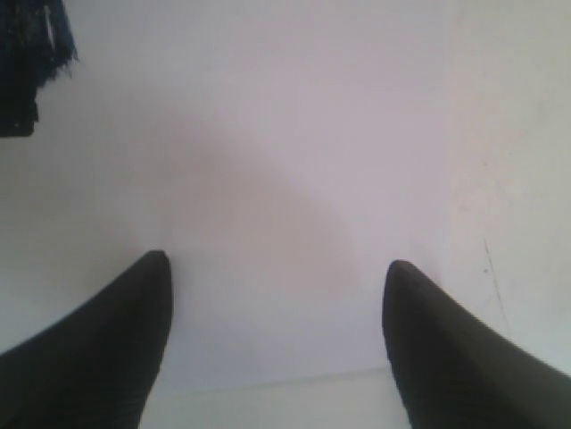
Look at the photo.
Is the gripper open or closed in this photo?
Open
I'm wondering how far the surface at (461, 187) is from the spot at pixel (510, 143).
2.4 centimeters
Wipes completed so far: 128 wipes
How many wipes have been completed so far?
128 wipes
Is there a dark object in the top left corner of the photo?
Yes
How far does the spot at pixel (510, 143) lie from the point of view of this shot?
15.4 centimeters
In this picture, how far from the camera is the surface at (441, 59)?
14.8 centimeters
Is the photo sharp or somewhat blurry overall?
Somewhat blurry
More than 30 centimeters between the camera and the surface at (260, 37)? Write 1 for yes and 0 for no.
0
